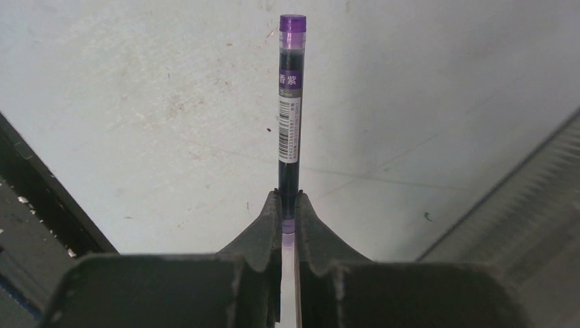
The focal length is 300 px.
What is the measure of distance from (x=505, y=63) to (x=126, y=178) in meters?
0.306

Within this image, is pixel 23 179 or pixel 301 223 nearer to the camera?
pixel 301 223

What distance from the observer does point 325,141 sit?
0.231m

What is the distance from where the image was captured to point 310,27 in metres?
0.202

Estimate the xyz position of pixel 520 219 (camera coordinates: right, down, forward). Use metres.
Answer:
(0.132, 0.032, 0.169)

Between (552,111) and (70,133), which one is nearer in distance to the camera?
(70,133)

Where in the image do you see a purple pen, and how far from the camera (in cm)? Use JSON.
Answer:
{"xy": [290, 102], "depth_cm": 11.3}

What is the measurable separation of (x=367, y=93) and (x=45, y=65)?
22.2 cm

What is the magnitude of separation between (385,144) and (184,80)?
0.160 m

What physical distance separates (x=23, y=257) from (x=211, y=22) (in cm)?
23.5

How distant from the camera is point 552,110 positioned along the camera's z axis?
0.802 ft

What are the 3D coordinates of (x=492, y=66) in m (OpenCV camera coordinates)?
(0.155, -0.076, 0.226)

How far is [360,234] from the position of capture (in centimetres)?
26.4

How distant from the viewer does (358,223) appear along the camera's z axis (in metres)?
0.260

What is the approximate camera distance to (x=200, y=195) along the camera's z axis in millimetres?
235

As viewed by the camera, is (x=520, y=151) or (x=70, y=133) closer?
(x=70, y=133)

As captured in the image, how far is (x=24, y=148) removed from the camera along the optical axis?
210 millimetres

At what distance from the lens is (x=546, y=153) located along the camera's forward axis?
0.185 metres
